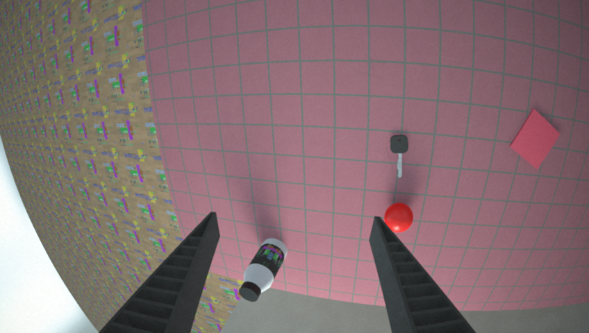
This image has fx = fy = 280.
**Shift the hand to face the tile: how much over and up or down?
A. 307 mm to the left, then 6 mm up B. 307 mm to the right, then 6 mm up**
B. 307 mm to the right, then 6 mm up

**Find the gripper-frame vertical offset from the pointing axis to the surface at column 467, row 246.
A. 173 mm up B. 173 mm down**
B. 173 mm down

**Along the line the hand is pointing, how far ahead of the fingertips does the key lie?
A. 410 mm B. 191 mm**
B. 191 mm

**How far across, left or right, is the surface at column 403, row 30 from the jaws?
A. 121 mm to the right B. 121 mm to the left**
A. 121 mm to the right

